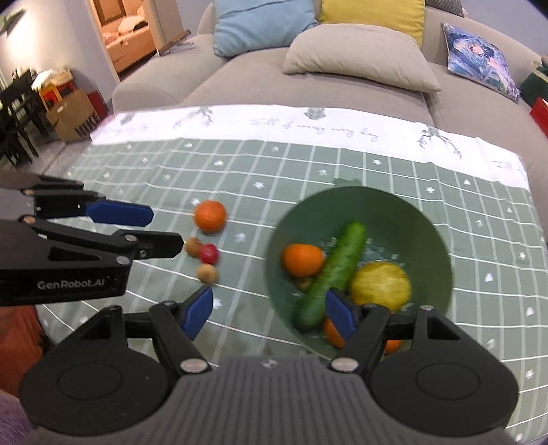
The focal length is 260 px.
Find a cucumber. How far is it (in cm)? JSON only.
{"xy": [339, 268], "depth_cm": 26.5}
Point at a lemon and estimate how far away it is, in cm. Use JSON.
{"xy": [381, 283], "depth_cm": 23.8}
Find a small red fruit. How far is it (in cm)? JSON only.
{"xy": [208, 254], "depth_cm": 32.8}
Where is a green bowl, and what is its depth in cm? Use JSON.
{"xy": [402, 235], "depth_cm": 28.5}
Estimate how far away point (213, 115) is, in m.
0.578
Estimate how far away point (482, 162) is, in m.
0.399
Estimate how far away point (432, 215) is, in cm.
34.2
